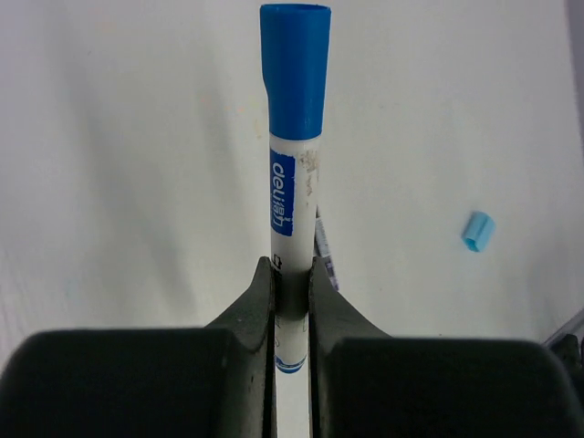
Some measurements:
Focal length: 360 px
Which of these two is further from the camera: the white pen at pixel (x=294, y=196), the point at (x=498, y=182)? the point at (x=498, y=182)
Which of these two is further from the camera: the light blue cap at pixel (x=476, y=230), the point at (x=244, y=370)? the light blue cap at pixel (x=476, y=230)
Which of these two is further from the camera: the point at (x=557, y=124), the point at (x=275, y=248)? the point at (x=557, y=124)
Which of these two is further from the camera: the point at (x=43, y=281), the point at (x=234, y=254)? the point at (x=234, y=254)
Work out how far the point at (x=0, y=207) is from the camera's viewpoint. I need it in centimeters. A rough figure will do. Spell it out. seventeen centimetres
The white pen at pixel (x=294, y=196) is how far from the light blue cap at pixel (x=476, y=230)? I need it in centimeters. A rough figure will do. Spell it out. thirty-two centimetres
